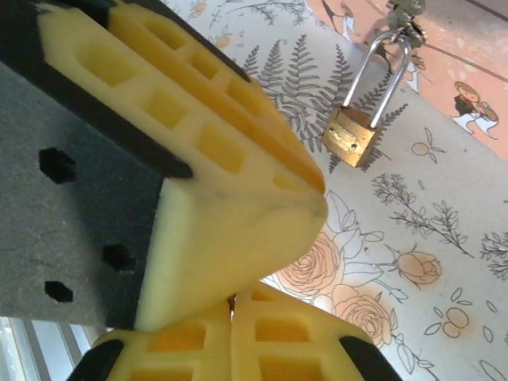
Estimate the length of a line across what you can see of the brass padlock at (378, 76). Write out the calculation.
Real size ≈ 7.1 cm
Endpoints: (339, 156), (401, 33)
Apparent size = √((401 - 339)² + (156 - 33)²) = 138 px
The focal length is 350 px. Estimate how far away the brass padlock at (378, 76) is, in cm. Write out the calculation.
Depth = focal length × real size / apparent size = 350 × 7.1 / 138 = 18.0 cm
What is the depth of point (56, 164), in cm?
5.0
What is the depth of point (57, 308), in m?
0.064
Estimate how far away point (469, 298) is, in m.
0.160
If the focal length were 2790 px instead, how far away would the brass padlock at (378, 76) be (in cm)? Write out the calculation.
Depth = focal length × real size / apparent size = 2790 × 7.1 / 138 = 143.5 cm
